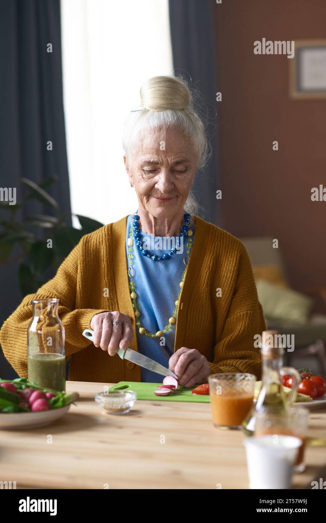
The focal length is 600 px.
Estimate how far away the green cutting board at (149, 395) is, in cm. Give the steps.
Endpoints: (109, 389), (209, 396)
Actual size ≈ 24.0 cm
Size in the image = √((209 - 109)² + (396 - 389)²) = 100 px
Distance = focal length × actual size / size in the image = 600 × 24.0 / 100 = 144.0 cm
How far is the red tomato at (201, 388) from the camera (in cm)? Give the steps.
Endpoints: (191, 390), (209, 390)
Actual size ≈ 4.1 cm
Size in the image = 209 - 191 = 18 px
Distance = focal length × actual size / size in the image = 600 × 4.1 / 18 = 136.7 cm
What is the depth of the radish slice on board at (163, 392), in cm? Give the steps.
Endpoints: (154, 393), (171, 391)
Actual size ≈ 4.2 cm
Size in the image = √((171 - 154)² + (393 - 391)²) = 17 px
Distance = focal length × actual size / size in the image = 600 × 4.2 / 17 = 148.2 cm
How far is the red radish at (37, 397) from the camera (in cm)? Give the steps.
Endpoints: (28, 401), (46, 401)
Actual size ≈ 3.6 cm
Size in the image = 46 - 28 = 18 px
Distance = focal length × actual size / size in the image = 600 × 3.6 / 18 = 120.0 cm
